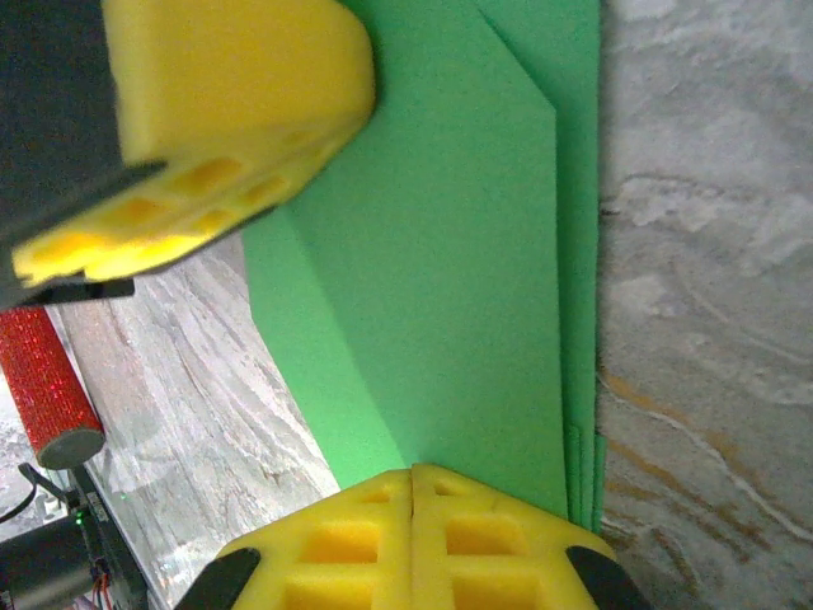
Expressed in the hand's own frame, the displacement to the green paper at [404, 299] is 0.2 cm left, 3.5 cm up and 1.2 cm forward.
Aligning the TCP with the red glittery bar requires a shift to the left.
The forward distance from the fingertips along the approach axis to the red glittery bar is 20.3 cm.
